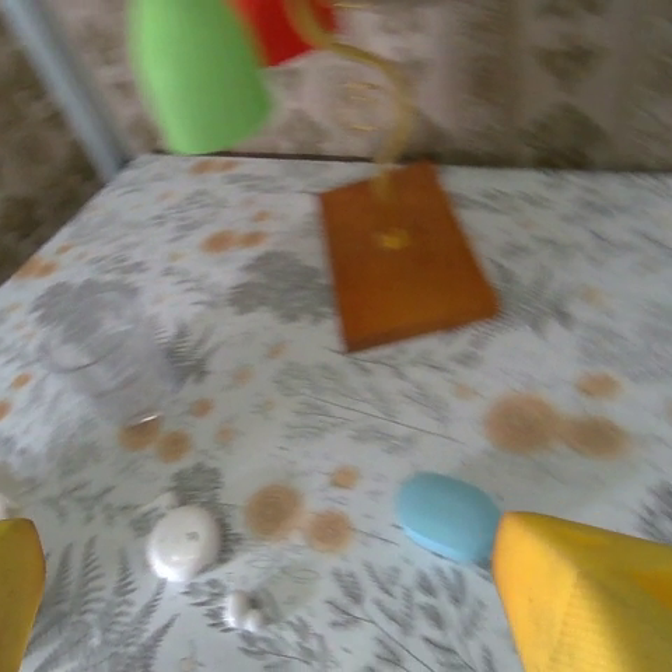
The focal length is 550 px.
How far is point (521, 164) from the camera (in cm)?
53.2
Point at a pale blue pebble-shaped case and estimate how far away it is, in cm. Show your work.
Position in the image: (445, 514)
Opposite edges: (435, 552), (459, 481)
Span in pixels = √((459 − 435)² + (552 − 481)²) = 75 px
Actual span ≈ 4.2 cm
Depth = focal length × actual span ÷ span in pixels = 550 × 4.2 ÷ 75 = 30.8 cm
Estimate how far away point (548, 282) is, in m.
0.420
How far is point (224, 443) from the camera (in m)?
0.422
